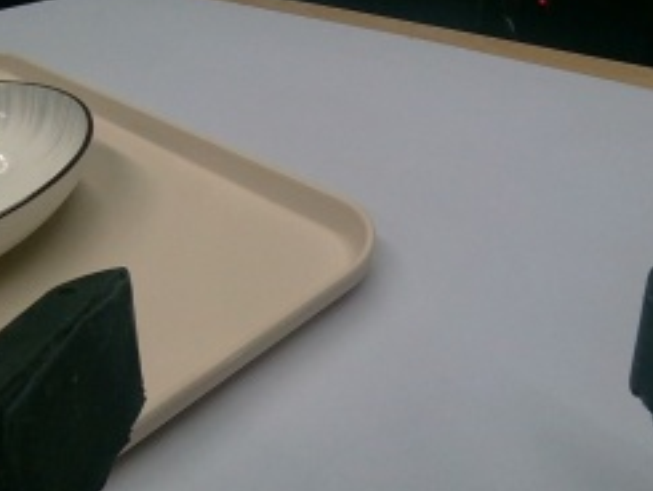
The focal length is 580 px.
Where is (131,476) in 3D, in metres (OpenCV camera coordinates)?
(-0.050, 0.059, 0.147)

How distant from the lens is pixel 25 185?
0.272 meters

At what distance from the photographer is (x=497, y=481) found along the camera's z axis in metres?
0.142

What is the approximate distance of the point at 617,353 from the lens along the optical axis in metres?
0.173

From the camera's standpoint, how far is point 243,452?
0.500ft

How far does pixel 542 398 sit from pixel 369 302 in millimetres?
64

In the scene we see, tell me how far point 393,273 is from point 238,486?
96mm

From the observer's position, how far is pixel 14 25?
0.528 meters

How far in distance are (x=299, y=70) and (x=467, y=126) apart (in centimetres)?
13.8

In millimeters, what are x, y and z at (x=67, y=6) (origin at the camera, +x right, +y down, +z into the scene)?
(-256, -237, 578)

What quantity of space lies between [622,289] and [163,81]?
0.311 metres

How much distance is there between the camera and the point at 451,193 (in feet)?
0.833

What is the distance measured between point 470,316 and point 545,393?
3.7 cm

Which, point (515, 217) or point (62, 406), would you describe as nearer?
point (62, 406)

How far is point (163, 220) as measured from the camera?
0.241 metres

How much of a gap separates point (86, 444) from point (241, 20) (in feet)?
1.607

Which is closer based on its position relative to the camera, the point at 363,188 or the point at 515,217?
the point at 515,217

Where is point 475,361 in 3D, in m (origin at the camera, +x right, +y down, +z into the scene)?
(0.045, 0.035, 0.174)

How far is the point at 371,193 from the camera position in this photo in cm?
25.7

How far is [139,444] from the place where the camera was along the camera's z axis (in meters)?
0.155

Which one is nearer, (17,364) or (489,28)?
(17,364)

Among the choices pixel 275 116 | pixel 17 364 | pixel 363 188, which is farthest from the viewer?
pixel 275 116

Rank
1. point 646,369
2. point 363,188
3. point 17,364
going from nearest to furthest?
point 17,364, point 646,369, point 363,188
